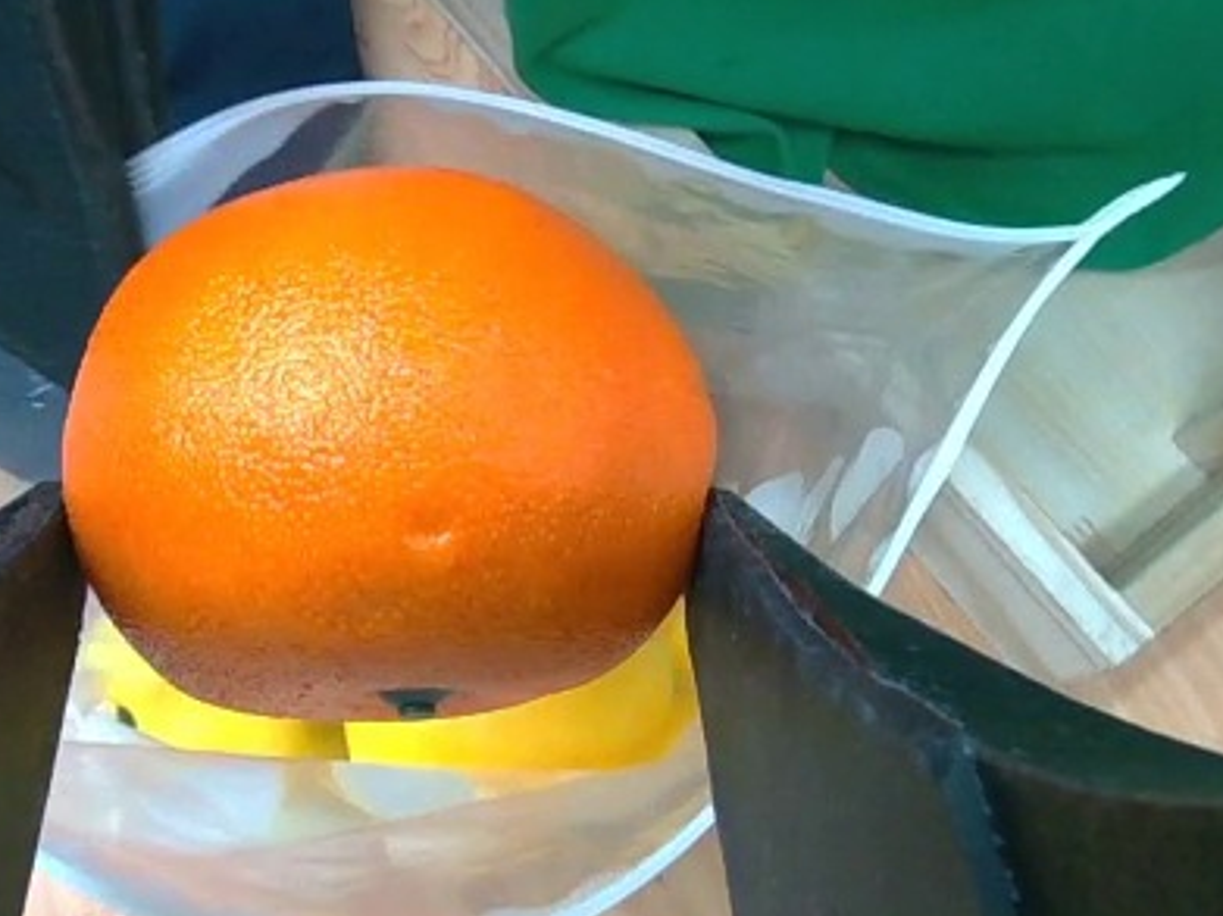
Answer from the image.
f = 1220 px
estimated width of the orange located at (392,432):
3 inches.
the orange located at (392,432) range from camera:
5 inches.
